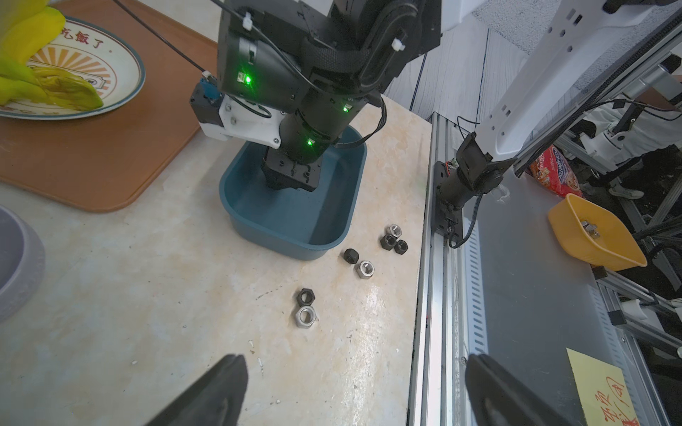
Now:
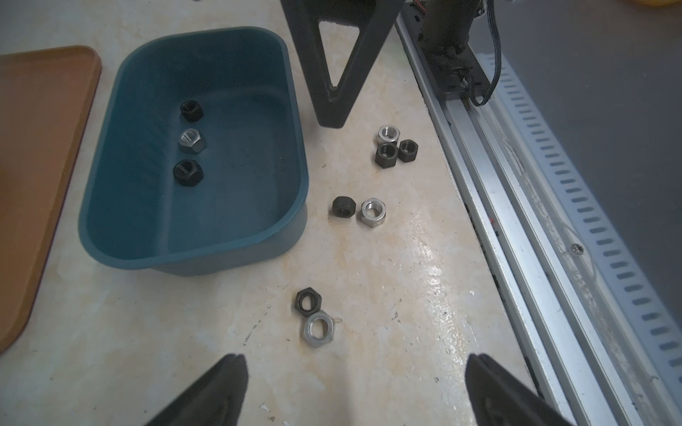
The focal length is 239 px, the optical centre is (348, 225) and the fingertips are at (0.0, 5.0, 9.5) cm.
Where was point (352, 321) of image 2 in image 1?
[324, 324]
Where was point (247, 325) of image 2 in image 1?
[262, 288]
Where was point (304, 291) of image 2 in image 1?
[306, 289]
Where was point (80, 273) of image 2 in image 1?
[176, 194]
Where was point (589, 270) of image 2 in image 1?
[463, 376]
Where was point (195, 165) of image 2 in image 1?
[281, 178]
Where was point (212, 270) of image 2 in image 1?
[258, 243]
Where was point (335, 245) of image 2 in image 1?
[334, 274]
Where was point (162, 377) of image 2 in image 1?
[199, 288]
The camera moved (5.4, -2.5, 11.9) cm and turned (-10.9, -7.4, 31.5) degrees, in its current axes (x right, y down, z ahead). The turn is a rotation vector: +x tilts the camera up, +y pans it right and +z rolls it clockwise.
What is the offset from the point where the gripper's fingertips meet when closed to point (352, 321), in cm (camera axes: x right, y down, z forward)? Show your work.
Same point in image 1: (324, 324)
Lens distortion: small
With the camera's turn undone = (324, 324) rotated by (10.9, 7.4, -31.5) degrees = (395, 267)
Shift in y = 267 - 321 = -54 px
Pixels from centre = 267 - 225 = 42 px
Depth = (focal length * move down - pixels from centre * move ahead) / shift = (239 * (-2.5) - 42 * 11.9) / (-54) = (-597.5 - 499.8) / (-54) = -1097.3 / (-54) = 20.3 cm
Right of the camera: about 0.3 cm
Down from the camera: about 7.6 cm
From the fingertips = (right, down, depth) - fingertips = (0.3, 7.6, 20.3) - (0.0, 5.0, 9.5) = (0.3, 2.6, 10.8) cm
Between the fingers? no
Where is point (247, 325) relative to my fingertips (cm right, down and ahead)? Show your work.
Same point in image 1: (262, 288)
Lens distortion: small
With the camera's turn undone = (262, 288) rotated by (10.9, 7.4, -31.5) degrees = (327, 267)
Shift in x = 327 - 247 = 80 px
Pixels from centre = 327 - 348 = -21 px
Depth = (focal length * move right - pixels from centre * move ahead) / shift = (239 * 5.4 - (-21) * 11.9) / 80 = (1290.6 - (-249.9)) / 80 = 1540.5 / 80 = 19.3 cm
Right of the camera: about -8.2 cm
Down from the camera: about 7.5 cm
From the fingertips = (right, down, depth) - fingertips = (-8.2, 7.5, 19.3) - (0.0, 5.0, 9.5) = (-8.2, 2.5, 9.8) cm
Between the fingers? no
